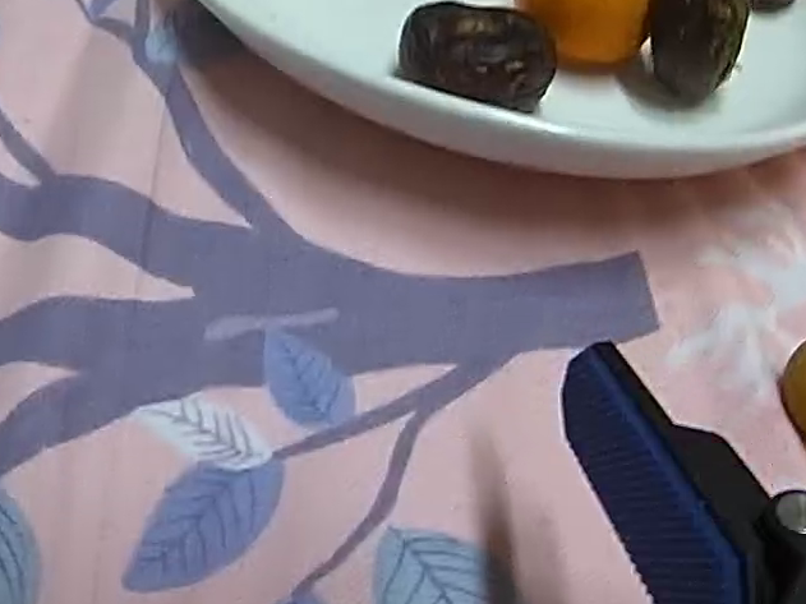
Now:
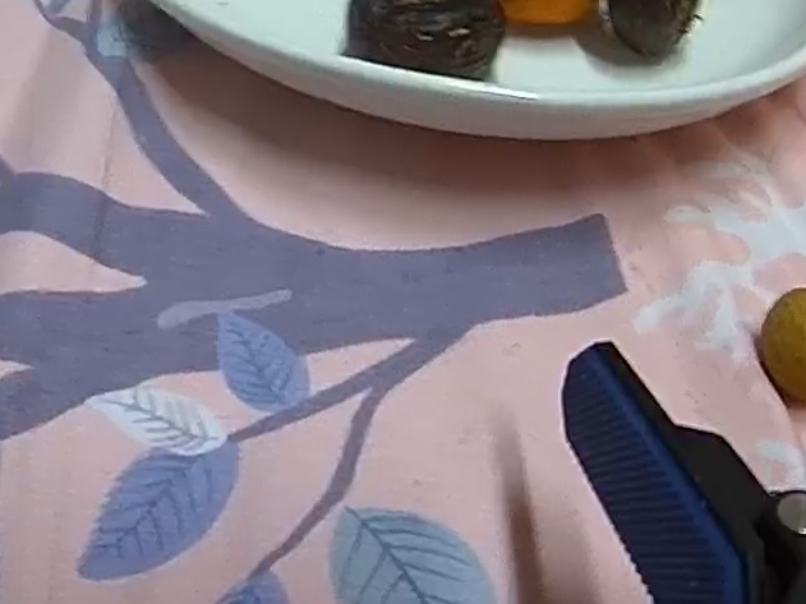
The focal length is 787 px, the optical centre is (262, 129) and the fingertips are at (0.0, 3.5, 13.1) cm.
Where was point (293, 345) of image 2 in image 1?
[339, 365]
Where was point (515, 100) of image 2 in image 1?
[561, 136]
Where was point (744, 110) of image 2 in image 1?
[777, 160]
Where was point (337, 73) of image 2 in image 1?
[387, 95]
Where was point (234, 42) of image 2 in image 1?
[288, 57]
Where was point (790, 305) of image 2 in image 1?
out of view
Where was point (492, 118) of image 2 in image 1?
[537, 151]
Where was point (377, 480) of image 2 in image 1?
[419, 502]
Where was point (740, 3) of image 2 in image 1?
[775, 53]
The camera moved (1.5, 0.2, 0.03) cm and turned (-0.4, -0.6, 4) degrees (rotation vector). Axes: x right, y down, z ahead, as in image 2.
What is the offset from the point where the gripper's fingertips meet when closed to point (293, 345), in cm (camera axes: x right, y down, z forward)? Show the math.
In image 1: (339, 365)
Lens distortion: small
Without the rotation = (339, 365) rotated by (0.4, 0.6, -4) degrees = (363, 353)
Disparity in x = 363 - 293 = 70 px
Pixels from centre = 363 - 262 = 101 px
Depth = (focal length * move right - pixels from centre * move ahead) / disparity = (787 * 1.5 - 101 * 0.03) / 70 = (1180.5 - 3.03) / 70 = 1177.47 / 70 = 16.8 cm
Right of the camera ≈ 0.7 cm
Down from the camera ≈ 4.8 cm
From the fingertips = (right, down, depth) - fingertips = (0.7, 4.8, 16.8) - (0.0, 3.5, 13.1) = (0.7, 1.3, 3.7) cm
Between the fingers? no
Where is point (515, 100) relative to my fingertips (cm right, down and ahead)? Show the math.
In image 1: (561, 136)
Lens distortion: too large to triangulate
Depth by eye ≈ 15.3 cm
Right of the camera ≈ 5.1 cm
Down from the camera ≈ -0.6 cm
From the fingertips = (right, down, depth) - fingertips = (5.1, -0.6, 15.3) - (0.0, 3.5, 13.1) = (5.1, -4.1, 2.2) cm
Between the fingers? no
